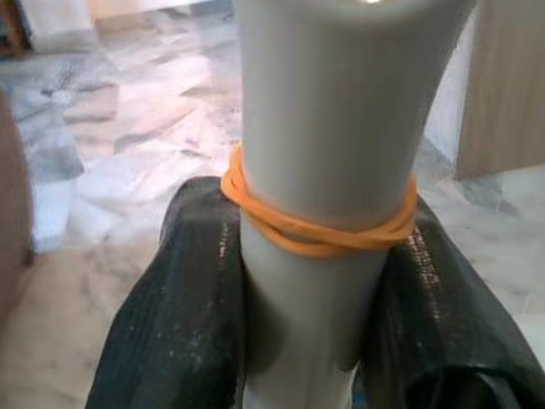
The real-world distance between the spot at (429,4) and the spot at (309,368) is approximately 5.6 centimetres.
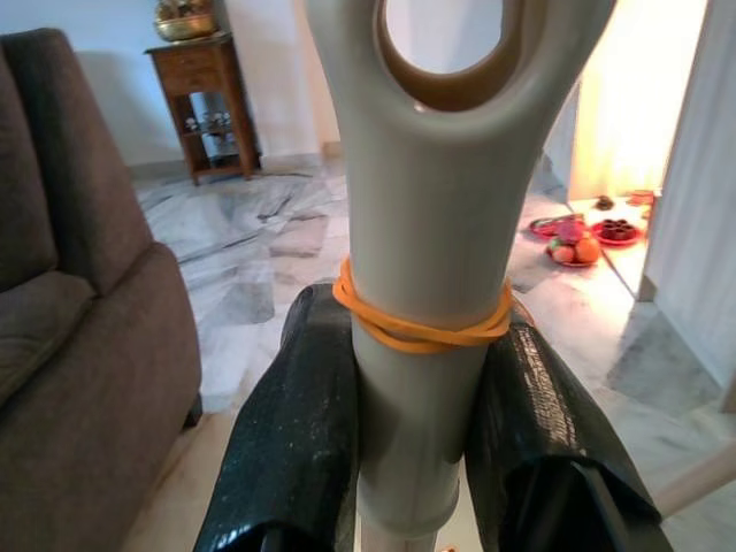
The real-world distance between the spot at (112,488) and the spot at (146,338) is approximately 25.3 centimetres.
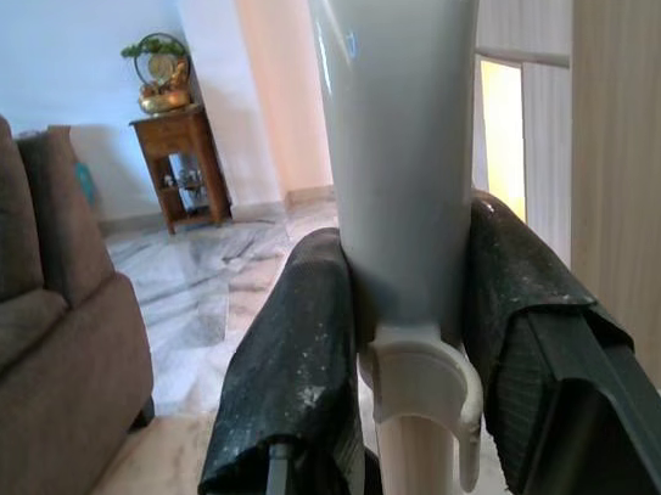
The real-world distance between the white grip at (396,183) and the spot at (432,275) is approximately 1.6 centimetres.
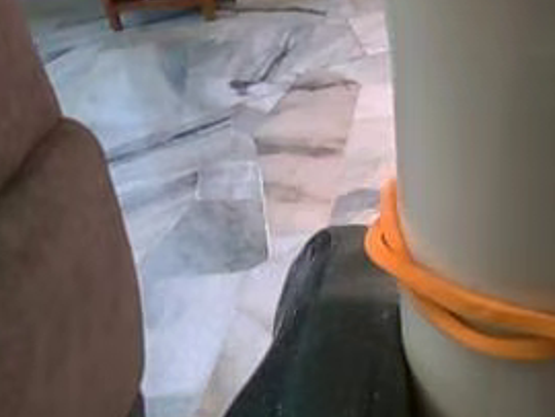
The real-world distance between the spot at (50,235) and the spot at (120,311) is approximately 17.1 centimetres.
